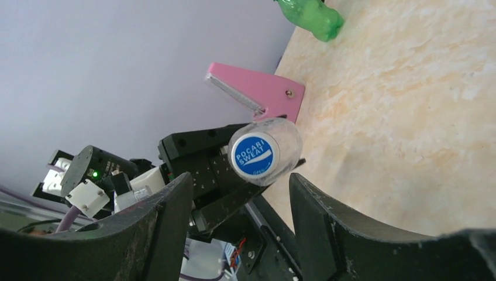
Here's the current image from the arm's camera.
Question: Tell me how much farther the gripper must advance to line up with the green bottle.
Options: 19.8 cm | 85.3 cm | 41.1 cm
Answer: 41.1 cm

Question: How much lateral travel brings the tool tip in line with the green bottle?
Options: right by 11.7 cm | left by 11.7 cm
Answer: right by 11.7 cm

